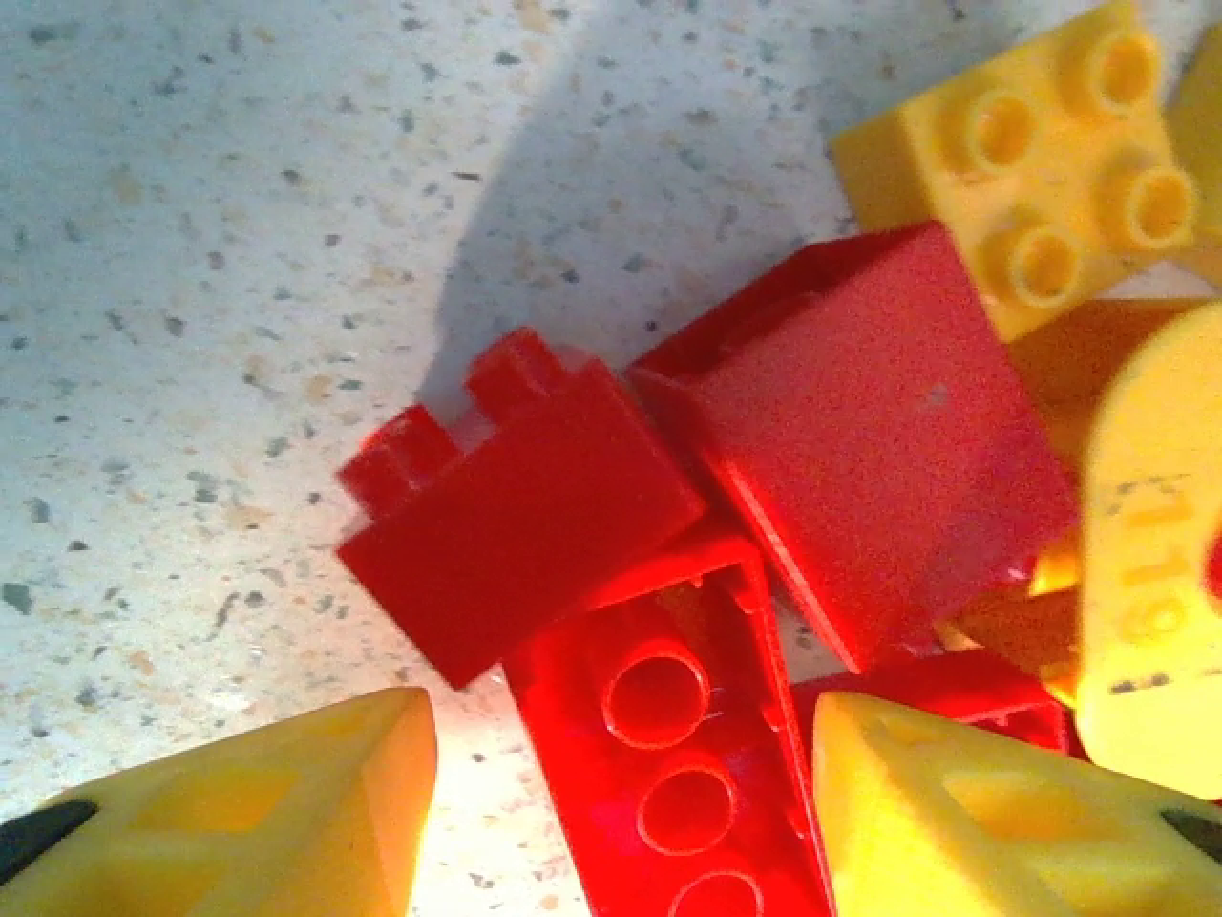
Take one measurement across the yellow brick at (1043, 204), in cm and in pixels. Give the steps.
Actual size ≈ 3.1 cm
Opposite edges: (976, 69), (1089, 296)
Size in the image = √((1089 - 976)² + (296 - 69)²) = 254 px
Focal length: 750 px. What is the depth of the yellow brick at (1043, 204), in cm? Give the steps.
Distance = focal length · actual size / size in the image = 750 · 3.1 / 254 = 9.2 cm
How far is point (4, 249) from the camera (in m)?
0.09
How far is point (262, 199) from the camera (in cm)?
9.0
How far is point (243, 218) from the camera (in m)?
0.09
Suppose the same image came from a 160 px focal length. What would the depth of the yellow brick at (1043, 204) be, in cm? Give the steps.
Distance = focal length · actual size / size in the image = 160 · 3.1 / 254 = 2.0 cm
